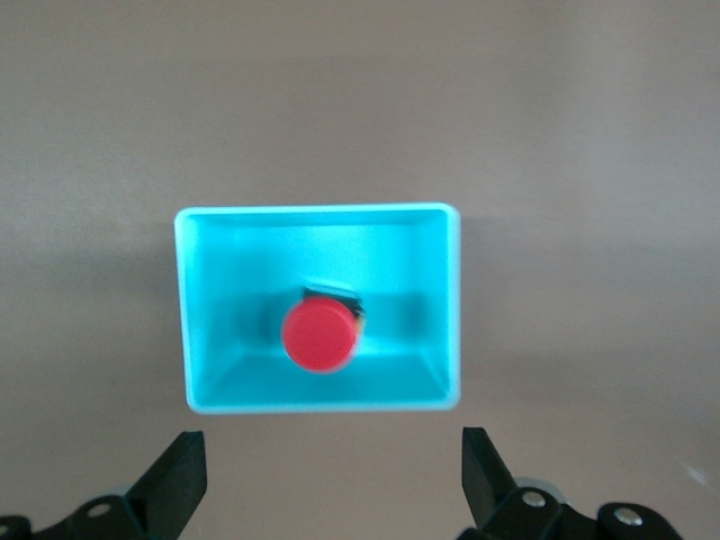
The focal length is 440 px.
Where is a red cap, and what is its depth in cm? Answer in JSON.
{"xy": [318, 326], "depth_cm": 22.0}
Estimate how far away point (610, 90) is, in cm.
28.2
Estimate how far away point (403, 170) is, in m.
0.287
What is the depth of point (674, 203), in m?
0.290
